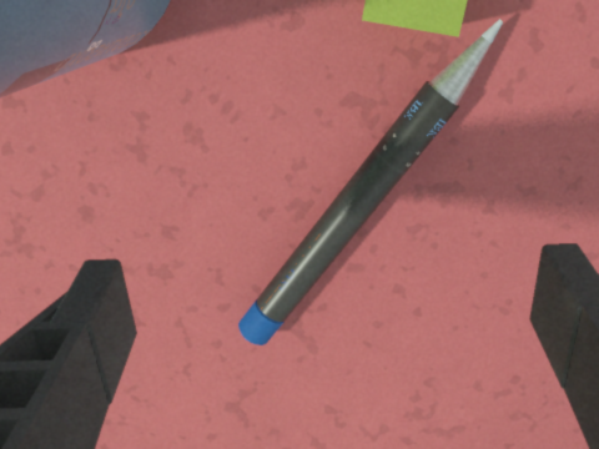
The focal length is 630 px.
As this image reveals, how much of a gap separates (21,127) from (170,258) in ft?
0.196

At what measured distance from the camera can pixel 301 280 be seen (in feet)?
0.630

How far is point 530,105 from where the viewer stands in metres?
0.176

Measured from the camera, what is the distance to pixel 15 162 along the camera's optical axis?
20.0cm

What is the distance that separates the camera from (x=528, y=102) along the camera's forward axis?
0.576ft

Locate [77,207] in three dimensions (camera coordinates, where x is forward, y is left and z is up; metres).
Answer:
(0.203, 0.070, 0.005)

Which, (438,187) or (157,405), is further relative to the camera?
(157,405)

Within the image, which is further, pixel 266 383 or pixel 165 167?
pixel 266 383

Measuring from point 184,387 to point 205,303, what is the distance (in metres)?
0.036

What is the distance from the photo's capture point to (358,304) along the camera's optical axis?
0.206 metres

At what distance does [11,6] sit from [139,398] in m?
0.168

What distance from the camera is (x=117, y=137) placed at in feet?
0.633

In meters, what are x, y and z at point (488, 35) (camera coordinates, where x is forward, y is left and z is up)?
(0.163, -0.049, 0.049)

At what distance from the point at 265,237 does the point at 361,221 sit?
3.4 cm

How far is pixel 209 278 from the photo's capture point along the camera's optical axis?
209mm

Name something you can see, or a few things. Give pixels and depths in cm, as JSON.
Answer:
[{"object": "marker", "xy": [365, 192], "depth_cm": 17.9}]

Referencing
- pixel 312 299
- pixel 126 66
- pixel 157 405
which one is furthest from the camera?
pixel 157 405

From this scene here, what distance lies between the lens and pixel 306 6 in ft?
0.565
